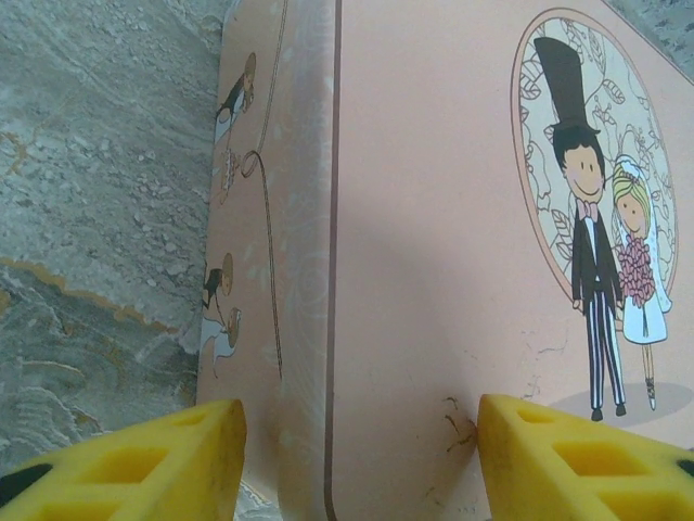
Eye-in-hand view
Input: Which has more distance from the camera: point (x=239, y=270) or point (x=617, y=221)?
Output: point (x=617, y=221)
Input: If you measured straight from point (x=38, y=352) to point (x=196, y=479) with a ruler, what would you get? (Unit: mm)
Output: 82
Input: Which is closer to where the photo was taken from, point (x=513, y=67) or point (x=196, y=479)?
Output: point (x=196, y=479)
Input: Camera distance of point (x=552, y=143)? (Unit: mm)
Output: 134
